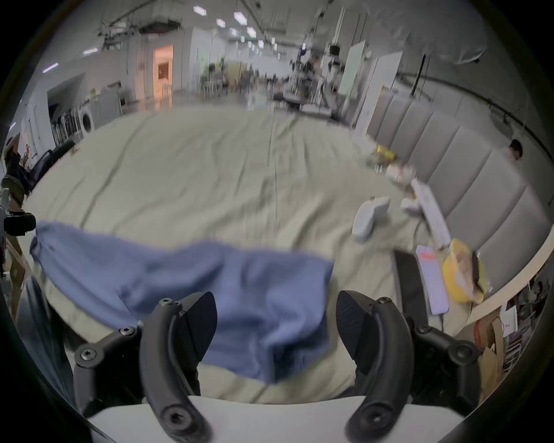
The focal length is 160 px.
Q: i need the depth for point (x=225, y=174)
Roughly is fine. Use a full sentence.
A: The camera is separated from point (x=225, y=174) by 34 cm.
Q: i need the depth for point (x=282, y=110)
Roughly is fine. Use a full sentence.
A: From the viewpoint of this photo, point (x=282, y=110) is 278 cm away.
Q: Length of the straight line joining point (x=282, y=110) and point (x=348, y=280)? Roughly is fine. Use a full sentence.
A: The actual distance between point (x=282, y=110) and point (x=348, y=280) is close to 344 cm.
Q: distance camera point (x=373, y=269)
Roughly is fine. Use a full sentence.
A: Point (x=373, y=269) lies at roughly 25 cm from the camera.
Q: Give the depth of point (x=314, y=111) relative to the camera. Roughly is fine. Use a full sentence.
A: In camera coordinates, point (x=314, y=111) has a depth of 223 cm.
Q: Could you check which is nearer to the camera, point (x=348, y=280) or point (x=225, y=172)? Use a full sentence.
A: Of point (x=225, y=172) and point (x=348, y=280), the one nearer the lens is point (x=348, y=280).
